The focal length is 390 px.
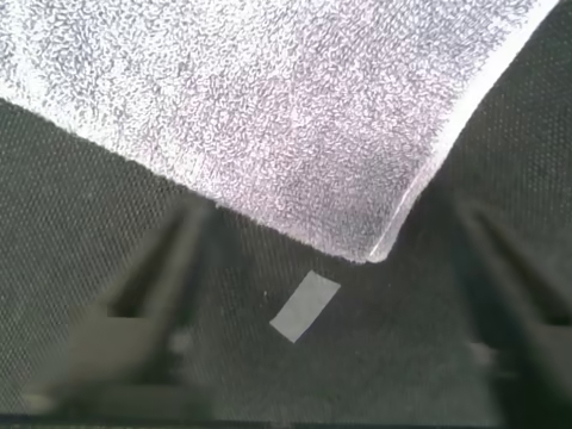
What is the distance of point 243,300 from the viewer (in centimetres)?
14.5

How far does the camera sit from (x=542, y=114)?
0.124 m

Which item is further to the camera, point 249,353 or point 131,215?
point 249,353

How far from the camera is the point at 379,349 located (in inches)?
6.22

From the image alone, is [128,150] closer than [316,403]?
Yes

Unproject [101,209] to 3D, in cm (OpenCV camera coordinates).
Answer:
(-6.0, -0.2, 12.8)

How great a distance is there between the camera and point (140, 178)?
12.4 centimetres

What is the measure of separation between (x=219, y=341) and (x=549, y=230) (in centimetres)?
13.2

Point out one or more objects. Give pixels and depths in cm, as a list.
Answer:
- grey towel [298,131]: 11.3 cm

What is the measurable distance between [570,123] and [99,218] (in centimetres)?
15.9

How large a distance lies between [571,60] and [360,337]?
12.0 cm

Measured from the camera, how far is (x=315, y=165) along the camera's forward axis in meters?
0.117

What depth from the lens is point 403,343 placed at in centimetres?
15.8

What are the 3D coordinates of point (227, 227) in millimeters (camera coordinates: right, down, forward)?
(-20, 4, 132)

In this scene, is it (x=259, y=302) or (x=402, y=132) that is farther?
(x=259, y=302)

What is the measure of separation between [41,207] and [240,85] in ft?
0.254

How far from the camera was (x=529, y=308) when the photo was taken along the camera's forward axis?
8.4 centimetres

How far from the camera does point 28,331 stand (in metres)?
0.145
